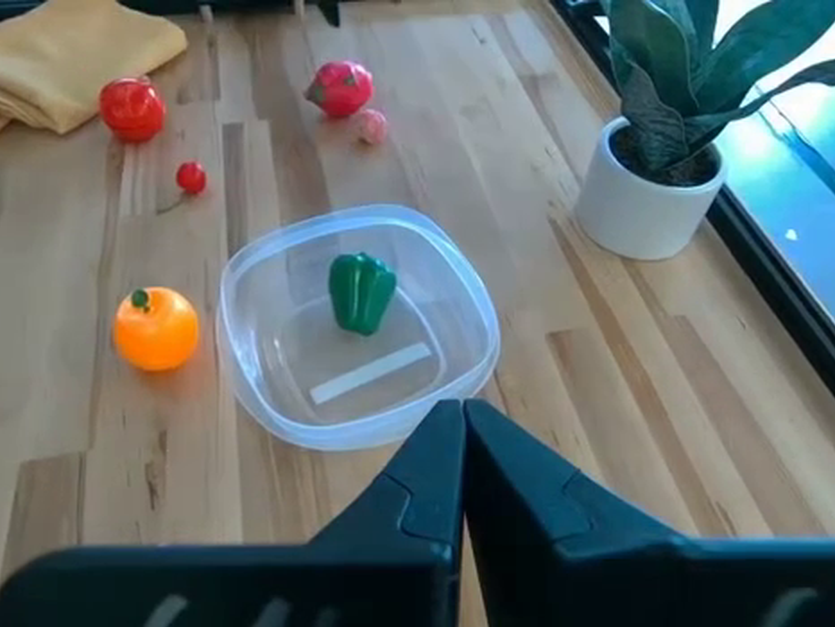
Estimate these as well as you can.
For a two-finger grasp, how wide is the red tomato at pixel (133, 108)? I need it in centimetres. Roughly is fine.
5cm.

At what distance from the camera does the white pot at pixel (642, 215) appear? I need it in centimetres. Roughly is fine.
45cm.

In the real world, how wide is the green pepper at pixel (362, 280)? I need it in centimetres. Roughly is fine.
4cm.

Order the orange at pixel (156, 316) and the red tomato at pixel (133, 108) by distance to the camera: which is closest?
The orange.

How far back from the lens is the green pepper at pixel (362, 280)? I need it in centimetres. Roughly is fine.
40cm.

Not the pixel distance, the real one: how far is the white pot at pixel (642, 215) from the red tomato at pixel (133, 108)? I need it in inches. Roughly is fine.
17in.

